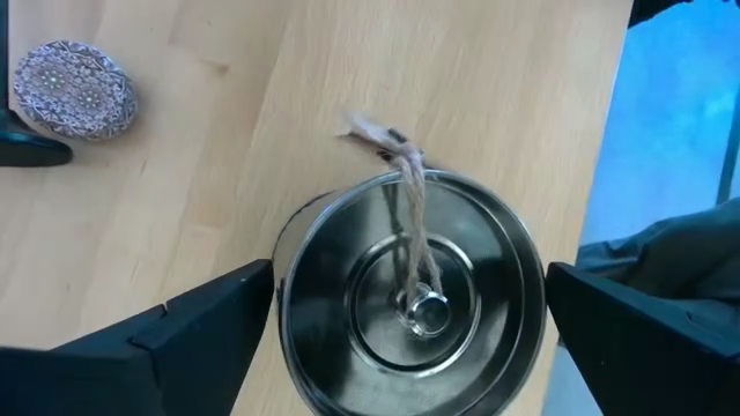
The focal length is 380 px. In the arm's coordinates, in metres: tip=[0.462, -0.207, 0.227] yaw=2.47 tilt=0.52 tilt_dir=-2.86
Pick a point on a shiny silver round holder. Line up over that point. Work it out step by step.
Shiny silver round holder: at (412, 302)
Going straight down, the gripper lands at: (408, 276)
Offset right in the image ≈ -0.002 m
Offset up in the image ≈ -0.007 m
Image right, in the arm's axes = (cos(yaw), sin(yaw)) = (cos(2.47), sin(2.47)) = (-0.783, 0.622)
Image up, in the arm's axes = (-sin(yaw), cos(yaw)) = (-0.622, -0.783)
Move = offset right × image right + offset up × image up = -0.002 × (-0.783, 0.622) + (-0.007) × (-0.622, -0.783) = (0.006, 0.004) m
Target = tip + move = (0.462, -0.207) + (0.006, 0.004) = (0.468, -0.203) m
Length of the move = √(0.006² + 0.004²) = 0.007 m
Lined up before moving (within 0.02 m)? 0.007 < 0.02, so yes
